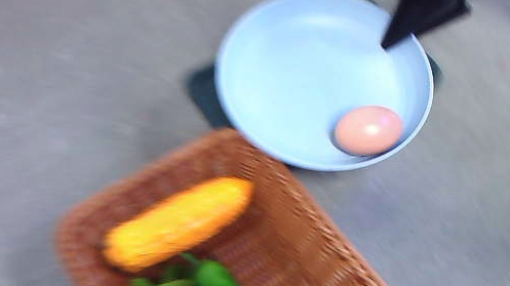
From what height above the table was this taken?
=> 43cm
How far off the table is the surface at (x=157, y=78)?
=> 0cm
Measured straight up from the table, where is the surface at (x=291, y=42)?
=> 4cm
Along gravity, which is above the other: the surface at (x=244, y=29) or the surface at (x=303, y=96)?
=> the surface at (x=244, y=29)
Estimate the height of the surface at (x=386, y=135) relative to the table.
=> 6cm
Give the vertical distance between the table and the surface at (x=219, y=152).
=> 5cm
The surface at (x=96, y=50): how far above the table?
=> 0cm
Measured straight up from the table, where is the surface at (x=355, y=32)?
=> 4cm
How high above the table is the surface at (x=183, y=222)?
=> 6cm
